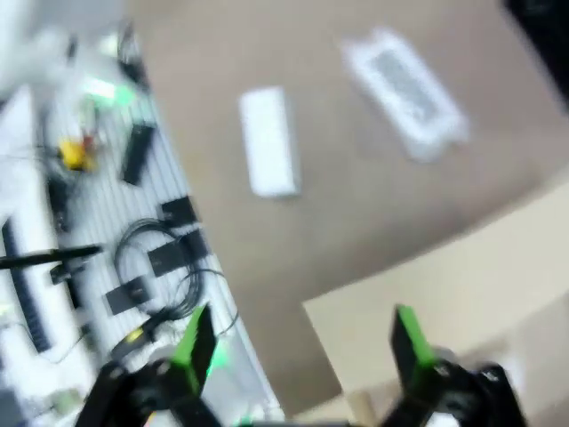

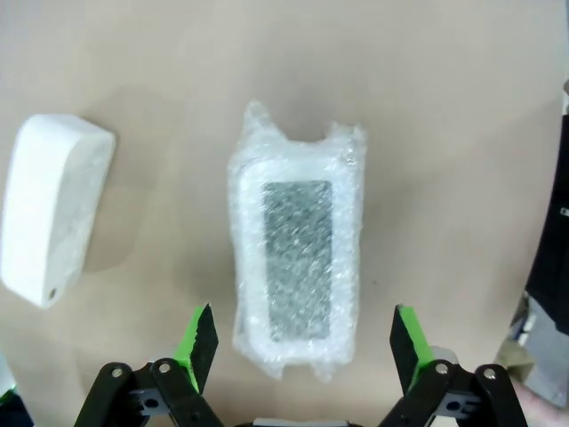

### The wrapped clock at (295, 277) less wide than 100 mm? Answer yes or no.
yes

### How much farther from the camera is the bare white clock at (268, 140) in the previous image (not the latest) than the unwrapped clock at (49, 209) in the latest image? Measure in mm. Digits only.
218

